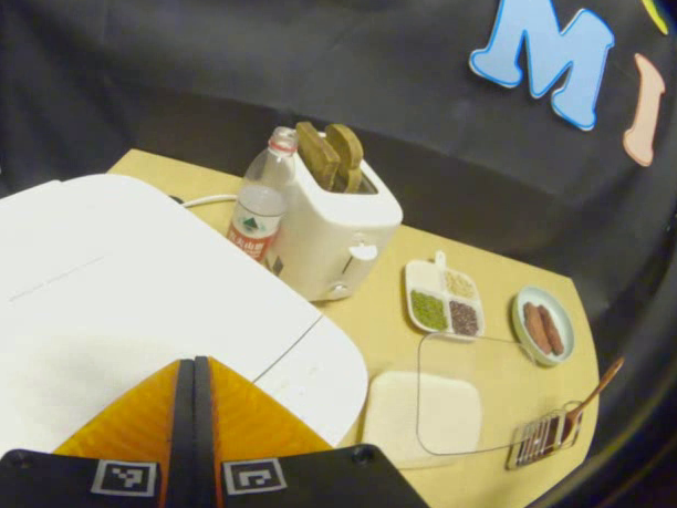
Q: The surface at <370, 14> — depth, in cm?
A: Estimated at 46.0 cm.
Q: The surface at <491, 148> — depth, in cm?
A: Estimated at 65.5 cm.
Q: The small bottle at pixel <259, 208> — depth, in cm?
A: Estimated at 45.1 cm.
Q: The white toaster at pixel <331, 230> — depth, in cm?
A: Estimated at 43.8 cm.
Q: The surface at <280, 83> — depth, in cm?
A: Estimated at 54.0 cm.
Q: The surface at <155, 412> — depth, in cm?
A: Estimated at 9.8 cm.
